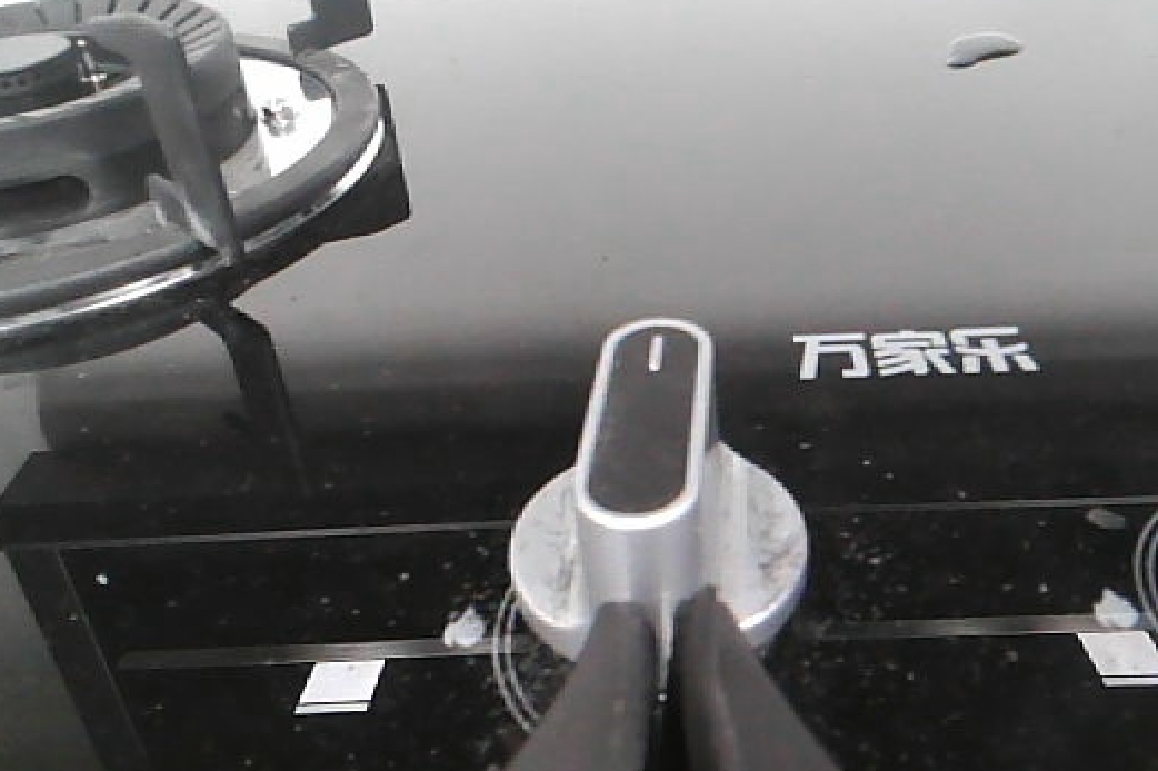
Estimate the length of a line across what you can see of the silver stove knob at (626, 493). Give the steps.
Actual span ≈ 3.6 cm
Endpoints: (523, 510), (762, 471)
Span in the image = sqrt((762 - 523)^2 + (510 - 471)^2) = 242 px
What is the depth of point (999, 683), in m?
0.157
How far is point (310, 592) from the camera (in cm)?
18.1
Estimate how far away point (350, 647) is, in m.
0.171
